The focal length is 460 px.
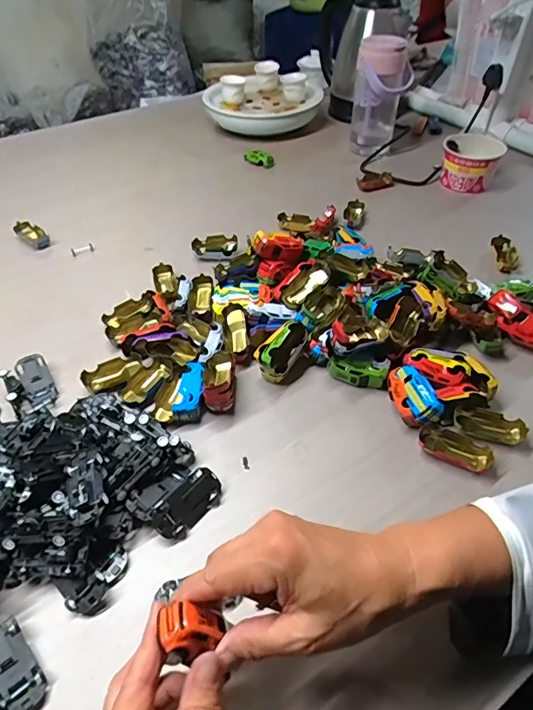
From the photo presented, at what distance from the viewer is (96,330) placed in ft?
1.875

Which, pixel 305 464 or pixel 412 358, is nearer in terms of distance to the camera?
pixel 305 464

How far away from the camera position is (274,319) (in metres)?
0.539

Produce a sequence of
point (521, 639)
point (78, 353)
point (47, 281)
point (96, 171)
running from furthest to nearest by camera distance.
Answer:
1. point (96, 171)
2. point (47, 281)
3. point (78, 353)
4. point (521, 639)

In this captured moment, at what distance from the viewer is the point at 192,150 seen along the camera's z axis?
912 millimetres

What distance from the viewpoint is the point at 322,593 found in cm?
25.3

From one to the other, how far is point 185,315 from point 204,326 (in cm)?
2.9

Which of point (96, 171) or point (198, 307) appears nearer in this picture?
point (198, 307)

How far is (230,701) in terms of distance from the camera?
0.998ft

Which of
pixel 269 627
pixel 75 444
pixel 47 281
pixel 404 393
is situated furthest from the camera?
pixel 47 281

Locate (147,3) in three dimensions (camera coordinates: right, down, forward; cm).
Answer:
(-49.4, -146.4, 193.3)

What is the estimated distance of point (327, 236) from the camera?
660 millimetres

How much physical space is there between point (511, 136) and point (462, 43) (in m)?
0.292

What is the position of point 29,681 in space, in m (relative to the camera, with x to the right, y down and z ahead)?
(-0.159, 0.220, 0.313)

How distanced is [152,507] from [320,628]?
183 mm

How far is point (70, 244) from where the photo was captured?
701 mm

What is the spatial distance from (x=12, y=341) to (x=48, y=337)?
0.137ft

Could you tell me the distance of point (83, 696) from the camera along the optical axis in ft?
1.028

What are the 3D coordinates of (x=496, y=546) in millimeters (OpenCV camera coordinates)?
(143, 119, 288)

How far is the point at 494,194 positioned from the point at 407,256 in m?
0.238

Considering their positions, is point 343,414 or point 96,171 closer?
point 343,414

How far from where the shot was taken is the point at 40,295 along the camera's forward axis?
24.58 inches

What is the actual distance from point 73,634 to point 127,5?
91.19 inches
